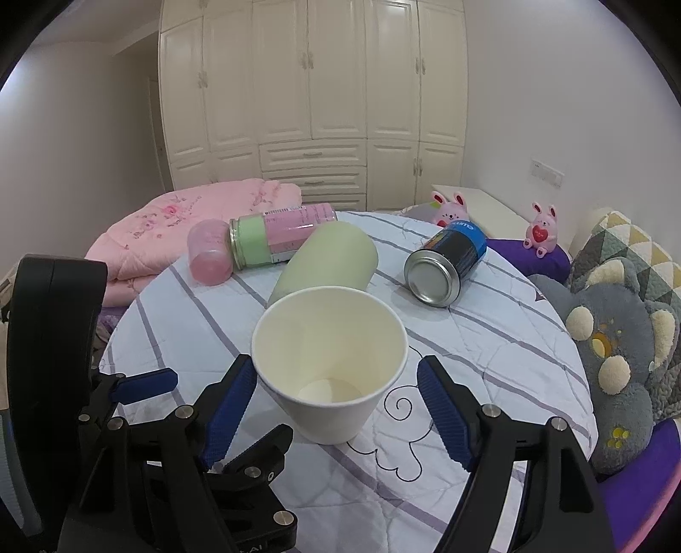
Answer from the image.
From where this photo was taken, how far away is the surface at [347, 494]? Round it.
12 centimeters

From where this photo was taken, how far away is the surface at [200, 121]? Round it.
144 centimeters

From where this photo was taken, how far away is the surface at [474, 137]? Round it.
145 centimeters

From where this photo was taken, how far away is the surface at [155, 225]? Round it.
86 centimeters

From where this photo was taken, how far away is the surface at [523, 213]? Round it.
114 centimeters

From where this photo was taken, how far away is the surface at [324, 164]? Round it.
174 centimeters

